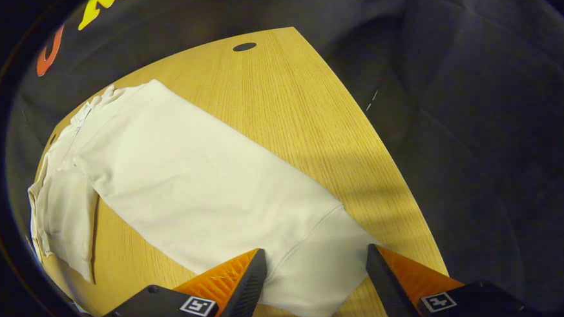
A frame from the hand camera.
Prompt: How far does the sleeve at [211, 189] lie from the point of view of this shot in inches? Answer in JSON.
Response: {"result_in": 7.0}

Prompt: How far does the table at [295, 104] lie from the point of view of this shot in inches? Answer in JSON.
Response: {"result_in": 9.6}

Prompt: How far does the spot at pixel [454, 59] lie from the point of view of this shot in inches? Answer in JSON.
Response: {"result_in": 12.1}

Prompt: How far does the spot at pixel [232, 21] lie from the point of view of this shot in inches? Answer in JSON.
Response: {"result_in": 18.6}

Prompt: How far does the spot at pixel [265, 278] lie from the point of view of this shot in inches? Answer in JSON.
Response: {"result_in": 4.8}

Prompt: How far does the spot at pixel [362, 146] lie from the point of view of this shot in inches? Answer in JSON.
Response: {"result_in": 7.4}

